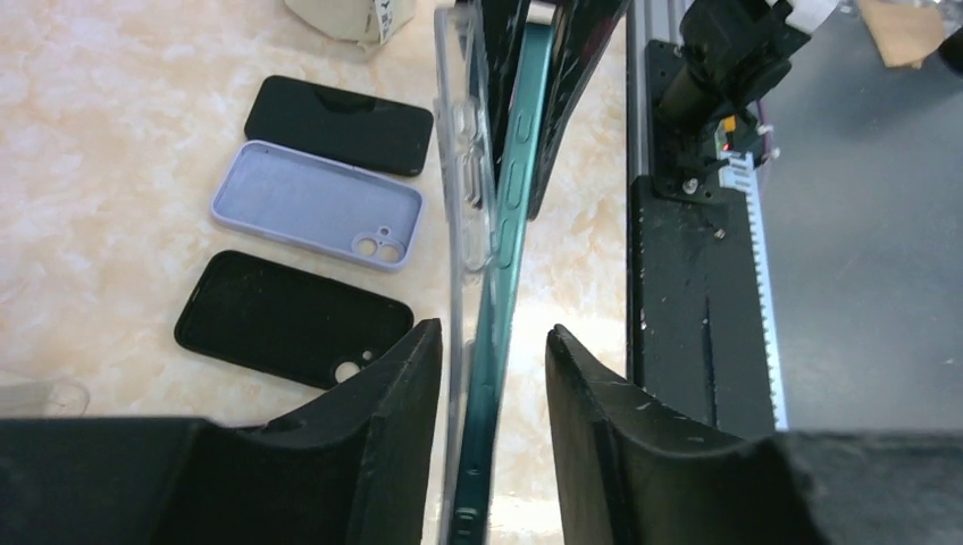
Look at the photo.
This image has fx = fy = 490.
Is the TCP nearer the black phone @ [366, 131] or the teal phone @ [486, 383]? Answer in a sentence.
Pretty sure it's the teal phone.

Is the phone case @ [319, 204] still farther away than 10in along the line the tool tip is pointing?
No.

Estimate the left/right move needed to align the gripper with the phone case @ [319, 204]. I need it in inches. A rough figure will do. Answer in a sentence.
I'd say 5in to the left.

